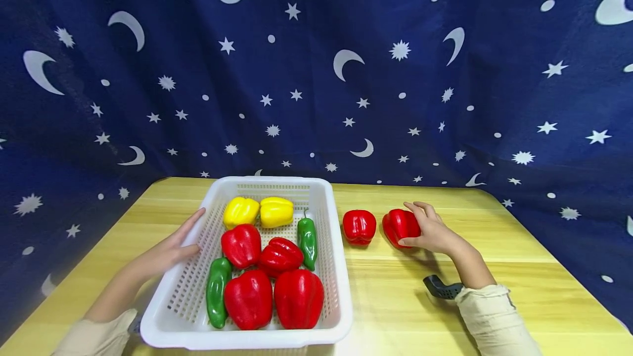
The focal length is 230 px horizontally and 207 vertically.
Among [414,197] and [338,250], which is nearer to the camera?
[338,250]

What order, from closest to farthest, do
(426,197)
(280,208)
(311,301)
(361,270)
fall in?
(311,301)
(361,270)
(280,208)
(426,197)

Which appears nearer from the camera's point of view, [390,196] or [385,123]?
[385,123]

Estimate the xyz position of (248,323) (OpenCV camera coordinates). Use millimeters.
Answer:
(-91, 234, 331)

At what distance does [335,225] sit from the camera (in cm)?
42.6

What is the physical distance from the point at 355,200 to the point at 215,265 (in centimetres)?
39.9

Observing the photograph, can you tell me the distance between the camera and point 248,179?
21.04 inches

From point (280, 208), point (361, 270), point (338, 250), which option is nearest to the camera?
point (338, 250)

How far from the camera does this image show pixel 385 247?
50.3cm

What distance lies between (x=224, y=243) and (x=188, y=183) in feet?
1.103

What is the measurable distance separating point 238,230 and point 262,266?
8.9cm

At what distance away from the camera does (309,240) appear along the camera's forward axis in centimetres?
46.8

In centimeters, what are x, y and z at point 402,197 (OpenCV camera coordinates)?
(26.6, 6.2, 66.2)

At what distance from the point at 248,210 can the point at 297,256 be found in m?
0.157

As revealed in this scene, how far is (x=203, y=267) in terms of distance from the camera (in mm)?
403

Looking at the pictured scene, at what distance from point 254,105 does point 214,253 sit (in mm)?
356

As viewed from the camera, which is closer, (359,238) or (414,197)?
(359,238)

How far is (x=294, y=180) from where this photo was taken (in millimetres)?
544

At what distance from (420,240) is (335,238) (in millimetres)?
161

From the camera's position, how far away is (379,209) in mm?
612

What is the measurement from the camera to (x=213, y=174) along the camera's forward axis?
67.2 cm

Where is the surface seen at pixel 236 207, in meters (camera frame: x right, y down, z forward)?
(-0.161, 0.071, 0.492)

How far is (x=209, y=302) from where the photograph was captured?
0.367 metres
